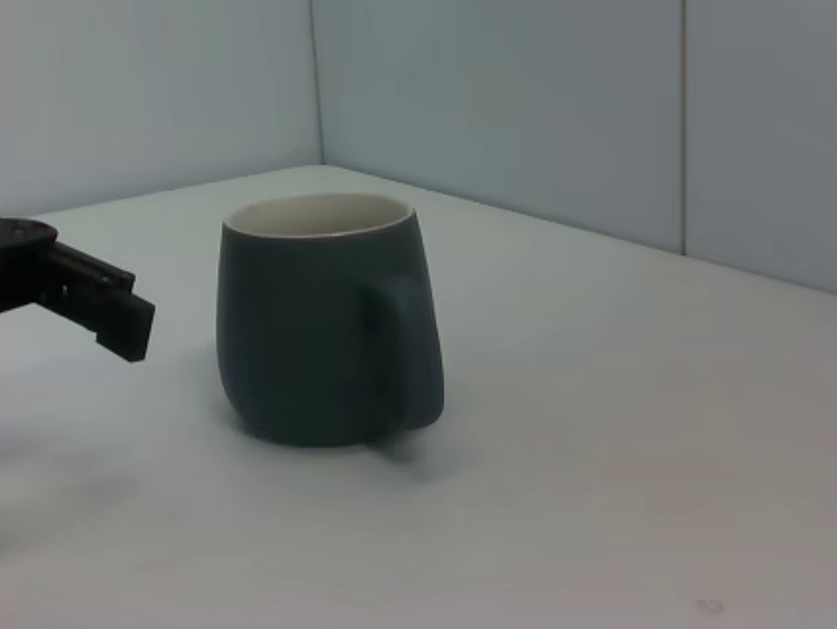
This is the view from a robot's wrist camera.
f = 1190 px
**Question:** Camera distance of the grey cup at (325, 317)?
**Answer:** About 46.7 centimeters.

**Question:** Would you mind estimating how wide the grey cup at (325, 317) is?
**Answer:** About 9.1 centimeters.

